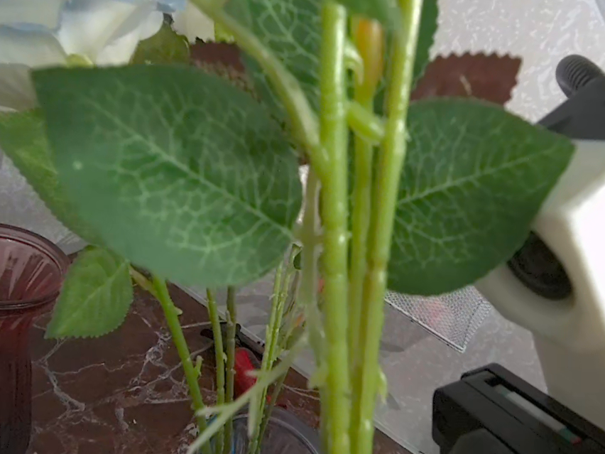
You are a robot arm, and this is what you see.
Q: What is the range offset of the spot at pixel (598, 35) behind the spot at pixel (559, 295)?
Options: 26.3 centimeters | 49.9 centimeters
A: 49.9 centimeters
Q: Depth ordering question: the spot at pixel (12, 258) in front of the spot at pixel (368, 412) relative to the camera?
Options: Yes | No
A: No
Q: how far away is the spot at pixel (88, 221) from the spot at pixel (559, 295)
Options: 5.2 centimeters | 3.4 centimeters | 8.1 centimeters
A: 8.1 centimeters
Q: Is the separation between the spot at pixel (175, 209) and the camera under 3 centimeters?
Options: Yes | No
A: No
